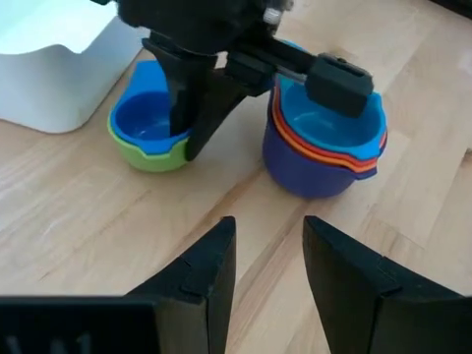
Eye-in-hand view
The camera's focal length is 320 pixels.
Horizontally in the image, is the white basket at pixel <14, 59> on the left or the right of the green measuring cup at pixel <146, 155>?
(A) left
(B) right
A
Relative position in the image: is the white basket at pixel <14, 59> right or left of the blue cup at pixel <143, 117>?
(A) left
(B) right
A
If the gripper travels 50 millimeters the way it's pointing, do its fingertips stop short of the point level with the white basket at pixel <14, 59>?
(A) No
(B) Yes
B
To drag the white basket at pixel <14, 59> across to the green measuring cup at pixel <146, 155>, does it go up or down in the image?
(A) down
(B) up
A
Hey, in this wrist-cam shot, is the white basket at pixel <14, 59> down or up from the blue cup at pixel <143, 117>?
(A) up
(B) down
A
